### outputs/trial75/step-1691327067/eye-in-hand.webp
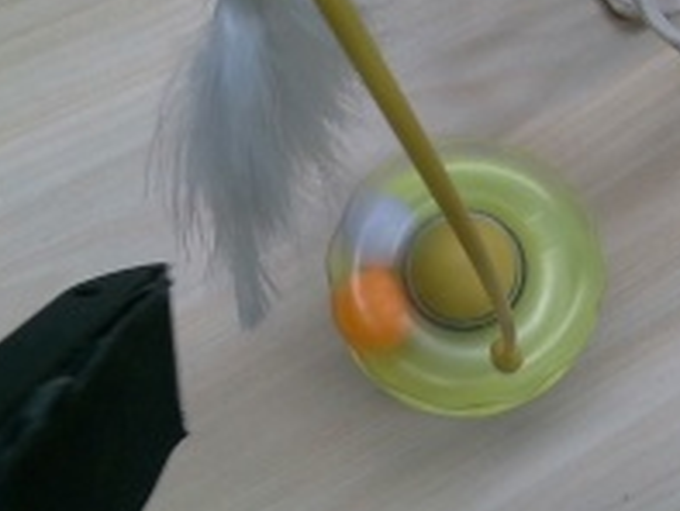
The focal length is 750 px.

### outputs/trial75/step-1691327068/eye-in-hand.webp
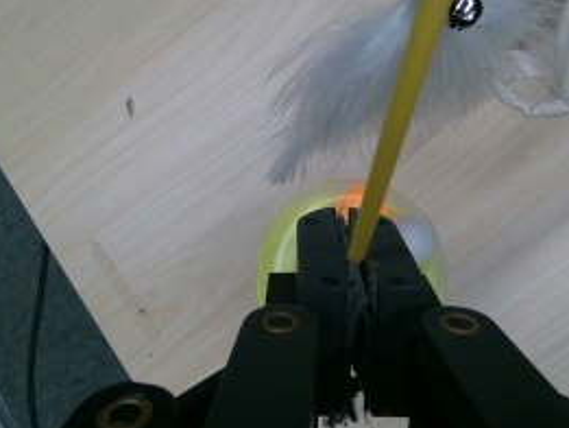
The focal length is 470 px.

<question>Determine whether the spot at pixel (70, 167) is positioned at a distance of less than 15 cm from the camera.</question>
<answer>no</answer>
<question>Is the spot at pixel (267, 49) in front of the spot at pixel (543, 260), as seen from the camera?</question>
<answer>no</answer>
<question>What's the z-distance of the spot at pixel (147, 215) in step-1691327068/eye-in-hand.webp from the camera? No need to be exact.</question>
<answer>35 cm</answer>
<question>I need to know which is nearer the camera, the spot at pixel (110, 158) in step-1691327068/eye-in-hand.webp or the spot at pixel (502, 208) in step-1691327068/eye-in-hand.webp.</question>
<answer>the spot at pixel (502, 208) in step-1691327068/eye-in-hand.webp</answer>
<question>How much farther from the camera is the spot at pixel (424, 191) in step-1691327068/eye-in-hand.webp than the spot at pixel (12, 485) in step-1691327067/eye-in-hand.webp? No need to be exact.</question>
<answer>25 cm</answer>
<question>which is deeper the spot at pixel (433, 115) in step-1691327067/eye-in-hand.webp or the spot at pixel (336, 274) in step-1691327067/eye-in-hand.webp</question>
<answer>the spot at pixel (433, 115) in step-1691327067/eye-in-hand.webp</answer>
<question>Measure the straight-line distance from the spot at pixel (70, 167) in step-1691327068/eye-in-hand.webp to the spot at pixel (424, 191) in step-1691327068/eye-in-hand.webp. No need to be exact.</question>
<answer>26 cm</answer>
